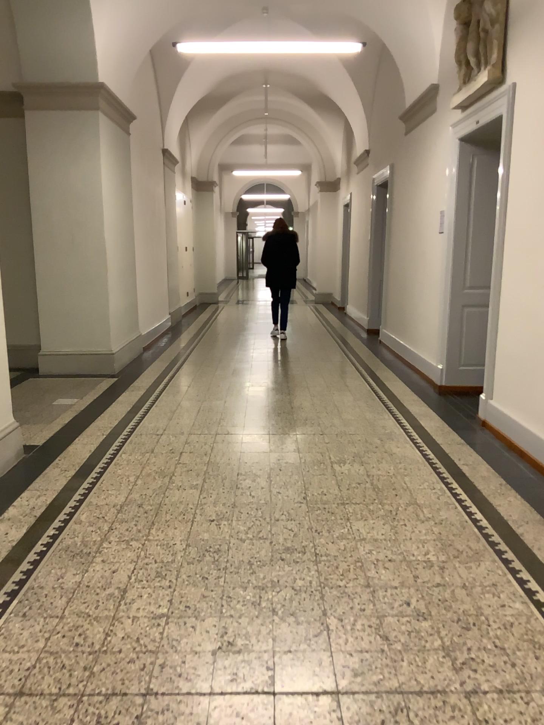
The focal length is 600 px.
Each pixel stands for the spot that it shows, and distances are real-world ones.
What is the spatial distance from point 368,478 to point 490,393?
5.40ft

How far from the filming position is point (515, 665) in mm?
1988

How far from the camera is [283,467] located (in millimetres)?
3758

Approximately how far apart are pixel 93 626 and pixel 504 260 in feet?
12.0

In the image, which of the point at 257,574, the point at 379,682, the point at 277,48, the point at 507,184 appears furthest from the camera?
the point at 277,48

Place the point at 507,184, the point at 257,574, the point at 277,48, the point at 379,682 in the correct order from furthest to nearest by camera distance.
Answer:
the point at 277,48 → the point at 507,184 → the point at 257,574 → the point at 379,682

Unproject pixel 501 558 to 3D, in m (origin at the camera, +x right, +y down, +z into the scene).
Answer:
(1.03, 0.91, 2.68)

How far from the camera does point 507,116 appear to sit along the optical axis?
4.26 meters

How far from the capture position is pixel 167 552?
273 centimetres

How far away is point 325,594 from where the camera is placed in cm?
239

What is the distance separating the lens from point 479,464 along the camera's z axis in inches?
150

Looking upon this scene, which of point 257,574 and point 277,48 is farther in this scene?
point 277,48

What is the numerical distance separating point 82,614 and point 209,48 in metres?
4.31

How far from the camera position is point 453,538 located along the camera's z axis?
2.86 meters

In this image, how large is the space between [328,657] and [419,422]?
2.88 meters

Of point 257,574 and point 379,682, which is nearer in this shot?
point 379,682

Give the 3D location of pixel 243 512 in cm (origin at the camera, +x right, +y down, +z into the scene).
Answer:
(-14, 83, 313)

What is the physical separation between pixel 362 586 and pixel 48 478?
2.05 m

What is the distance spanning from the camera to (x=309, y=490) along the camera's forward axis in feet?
11.2

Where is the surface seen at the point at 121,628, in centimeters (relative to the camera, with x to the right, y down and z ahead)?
(-54, 100, 218)

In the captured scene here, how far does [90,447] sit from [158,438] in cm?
47

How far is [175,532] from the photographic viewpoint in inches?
115

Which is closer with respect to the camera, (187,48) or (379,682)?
(379,682)
